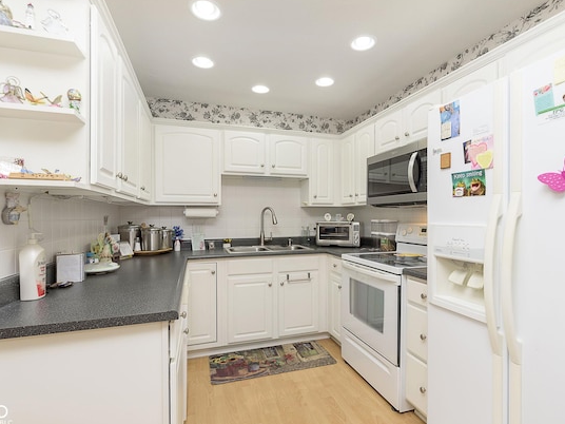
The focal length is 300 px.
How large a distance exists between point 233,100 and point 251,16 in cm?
133

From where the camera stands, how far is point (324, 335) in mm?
2875

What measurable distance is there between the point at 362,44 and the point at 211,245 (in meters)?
2.22

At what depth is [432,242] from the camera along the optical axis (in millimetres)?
1419

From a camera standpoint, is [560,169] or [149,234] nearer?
[560,169]

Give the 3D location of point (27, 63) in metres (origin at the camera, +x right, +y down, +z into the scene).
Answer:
(-0.93, -0.55, 1.16)

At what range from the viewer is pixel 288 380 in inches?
85.8

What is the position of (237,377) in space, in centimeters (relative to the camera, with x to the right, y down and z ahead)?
(-32, 122, 224)

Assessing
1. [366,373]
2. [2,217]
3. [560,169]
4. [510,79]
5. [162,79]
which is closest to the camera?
[560,169]

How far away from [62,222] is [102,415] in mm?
1116

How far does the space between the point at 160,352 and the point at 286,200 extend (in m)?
2.42

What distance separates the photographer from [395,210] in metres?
2.72

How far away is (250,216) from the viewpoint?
3.28 meters

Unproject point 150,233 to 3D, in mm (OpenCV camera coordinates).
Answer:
(-1135, 187, 2670)

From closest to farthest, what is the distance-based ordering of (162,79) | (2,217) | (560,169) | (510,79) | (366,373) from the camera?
(560,169)
(510,79)
(2,217)
(366,373)
(162,79)

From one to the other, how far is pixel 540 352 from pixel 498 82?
98cm

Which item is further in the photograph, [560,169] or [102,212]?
[102,212]

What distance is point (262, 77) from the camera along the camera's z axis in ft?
8.20

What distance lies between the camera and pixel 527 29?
1639 millimetres

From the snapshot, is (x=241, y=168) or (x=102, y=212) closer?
(x=102, y=212)

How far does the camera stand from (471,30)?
1.80m

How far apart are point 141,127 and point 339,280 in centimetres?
198

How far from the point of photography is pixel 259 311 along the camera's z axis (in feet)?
8.76
